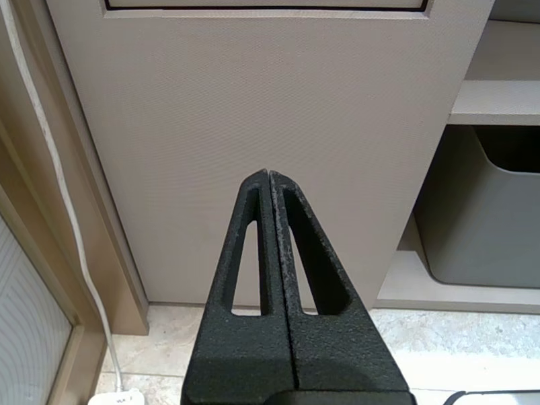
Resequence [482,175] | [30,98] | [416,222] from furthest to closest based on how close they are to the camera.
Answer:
1. [416,222]
2. [482,175]
3. [30,98]

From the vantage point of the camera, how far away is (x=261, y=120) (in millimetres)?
495

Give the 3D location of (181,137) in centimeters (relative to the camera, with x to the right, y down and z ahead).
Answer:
(-10.6, -7.7, 51.3)

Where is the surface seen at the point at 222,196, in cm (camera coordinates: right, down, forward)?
(-6.6, -0.9, 59.2)

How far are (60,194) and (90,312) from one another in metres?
0.271

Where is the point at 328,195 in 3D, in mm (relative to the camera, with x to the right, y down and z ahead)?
(75, -10, 588)

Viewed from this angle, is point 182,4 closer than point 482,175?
Yes

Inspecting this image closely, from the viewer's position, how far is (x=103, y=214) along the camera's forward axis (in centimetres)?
56.9

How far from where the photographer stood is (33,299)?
559 millimetres

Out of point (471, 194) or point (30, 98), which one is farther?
point (471, 194)

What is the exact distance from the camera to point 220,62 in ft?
1.438

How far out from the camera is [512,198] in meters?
0.642

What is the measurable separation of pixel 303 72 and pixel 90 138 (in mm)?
263

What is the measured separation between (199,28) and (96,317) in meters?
0.518

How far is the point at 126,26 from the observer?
0.407 meters

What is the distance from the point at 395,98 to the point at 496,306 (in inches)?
21.20

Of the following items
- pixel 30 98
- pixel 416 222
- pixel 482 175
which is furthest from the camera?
pixel 416 222

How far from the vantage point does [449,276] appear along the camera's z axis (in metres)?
0.813

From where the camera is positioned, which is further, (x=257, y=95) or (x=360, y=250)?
(x=360, y=250)

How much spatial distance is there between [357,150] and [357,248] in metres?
0.197

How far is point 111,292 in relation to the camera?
0.695 metres

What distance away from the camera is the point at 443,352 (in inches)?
31.04

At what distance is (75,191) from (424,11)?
419 millimetres
